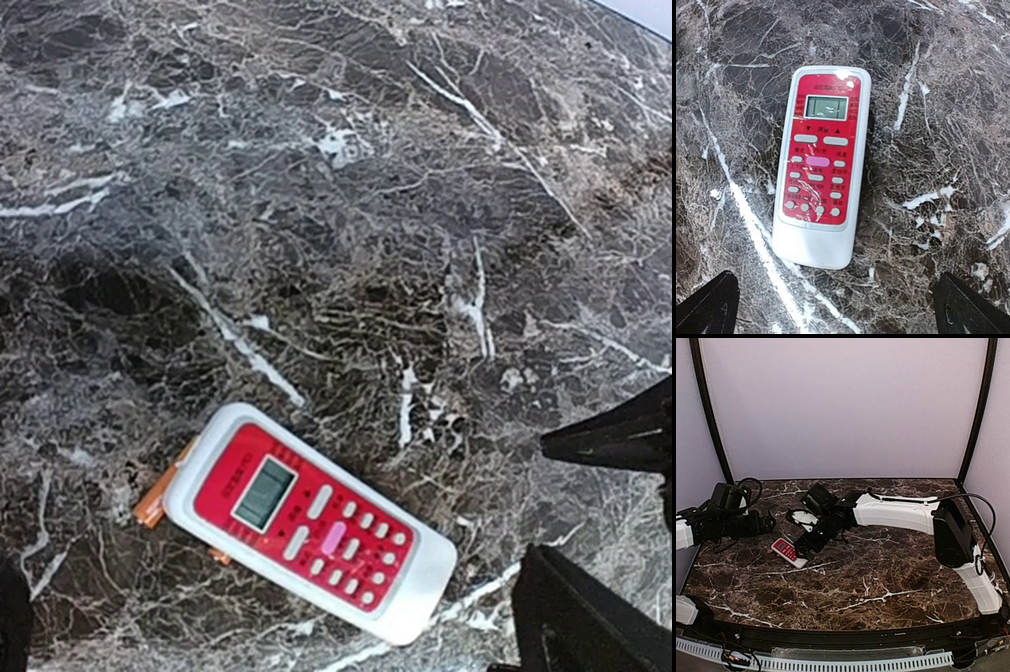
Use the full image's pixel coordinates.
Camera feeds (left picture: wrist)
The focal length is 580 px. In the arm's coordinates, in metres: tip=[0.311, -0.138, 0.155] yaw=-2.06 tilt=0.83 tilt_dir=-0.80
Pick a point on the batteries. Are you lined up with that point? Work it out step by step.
Batteries: at (152, 506)
Going straight down, the gripper lands at: (161, 537)
Offset right in the image ≈ -0.006 m
Offset up in the image ≈ 0.013 m
Image right, in the arm's axes = (cos(yaw), sin(yaw)) = (cos(-2.06), sin(-2.06)) = (-0.470, -0.883)
Image up, in the arm's axes = (-sin(yaw), cos(yaw)) = (0.883, -0.470)
Move = offset right * image right + offset up * image up = -0.006 * (-0.470, -0.883) + 0.013 * (0.883, -0.470) = (0.014, -0.001) m
New position = tip + move = (0.311, -0.138) + (0.014, -0.001) = (0.325, -0.139) m
Distance to move = sqrt(0.014^2 + (-0.001)^2) = 0.014 m
Lined up (within 0.02 m)? 0.014 < 0.02, so yes
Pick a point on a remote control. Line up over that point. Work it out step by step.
Remote control: at (309, 519)
Going straight down, the gripper lands at: (161, 537)
Offset right in the image ≈ 0.055 m
Offset up in the image ≈ 0.008 m
Image right, in the arm's axes = (cos(yaw), sin(yaw)) = (cos(-2.06), sin(-2.06)) = (-0.470, -0.883)
Image up, in the arm's axes = (-sin(yaw), cos(yaw)) = (0.883, -0.470)
Move = offset right * image right + offset up * image up = 0.055 * (-0.470, -0.883) + 0.008 * (0.883, -0.470) = (-0.019, -0.052) m
New position = tip + move = (0.311, -0.138) + (-0.019, -0.052) = (0.292, -0.190) m
Distance to move = sqrt((-0.019)^2 + (-0.052)^2) = 0.055 m
Lined up already (within 0.02 m)? 0.055 >= 0.02, so no
